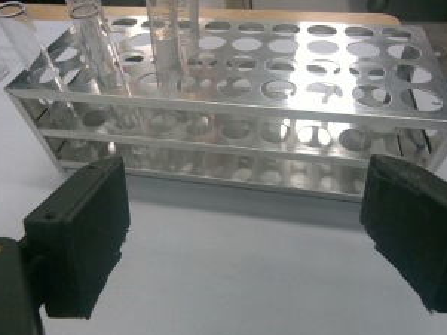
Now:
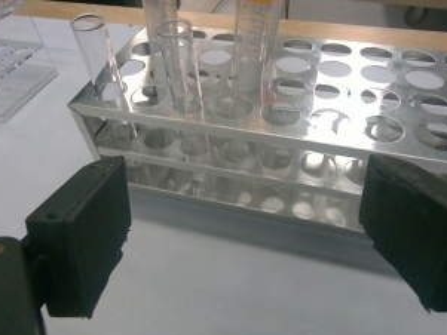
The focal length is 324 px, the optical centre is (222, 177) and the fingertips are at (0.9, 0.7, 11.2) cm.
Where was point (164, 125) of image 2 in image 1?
[97, 101]
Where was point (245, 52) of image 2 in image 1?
[162, 32]
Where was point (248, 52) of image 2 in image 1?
[164, 32]
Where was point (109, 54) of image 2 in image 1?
[38, 41]
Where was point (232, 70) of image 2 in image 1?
[154, 49]
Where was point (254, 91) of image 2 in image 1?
[174, 66]
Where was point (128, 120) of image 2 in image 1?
[66, 101]
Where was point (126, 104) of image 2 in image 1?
[60, 85]
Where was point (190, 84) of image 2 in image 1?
[110, 61]
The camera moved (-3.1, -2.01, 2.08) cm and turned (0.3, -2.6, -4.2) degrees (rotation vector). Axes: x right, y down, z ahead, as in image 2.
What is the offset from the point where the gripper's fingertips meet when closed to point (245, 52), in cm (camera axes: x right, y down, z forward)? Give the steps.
In image 1: (162, 32)
Lens distortion: small
With the camera's turn undone = (162, 32) rotated by (-0.3, 2.6, 4.2) degrees = (188, 32)
Disparity in x = 188 - 245 = -57 px
Pixels from centre = 188 - 222 = -34 px
Depth = (focal length · move right - pixels from centre · move ahead) / disparity = (324 · (-3.1) - (-34) · 2.08) / (-57) = (-1004.4 - (-70.72)) / (-57) = -933.68 / (-57) = 16.4 cm
Right of the camera = (x - centre x) · depth / focal length = (245 - 222) · 16.4 / 324 = 1.2 cm
Down from the camera = (y - centre y) · depth / focal length = (52 - 177) · 16.4 / 324 = -6.3 cm
Offset = (right, down, depth) - fingertips = (1.2, -6.3, 16.4) - (0.9, 0.7, 11.2) = (0.3, -7.0, 5.2) cm
Is that point where the fingertips would close? no
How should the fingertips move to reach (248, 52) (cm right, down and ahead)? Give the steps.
In image 1: (164, 32)
Lens distortion: small
With the camera's turn undone = (164, 32) rotated by (-0.3, 2.6, 4.2) degrees = (190, 32)
Disparity in x = 190 - 248 = -58 px
Pixels from centre = 190 - 222 = -32 px
Depth = (focal length · move right - pixels from centre · move ahead) / disparity = (324 · (-3.1) - (-32) · 2.08) / (-58) = (-1004.4 - (-66.56)) / (-58) = -937.84 / (-58) = 16.2 cm
Right of the camera = (x - centre x) · depth / focal length = (248 - 222) · 16.2 / 324 = 1.3 cm
Down from the camera = (y - centre y) · depth / focal length = (52 - 177) · 16.2 / 324 = -6.2 cm
Offset = (right, down, depth) - fingertips = (1.3, -6.2, 16.2) - (0.9, 0.7, 11.2) = (0.4, -6.9, 5.0) cm
Is that point where the fingertips would close? no
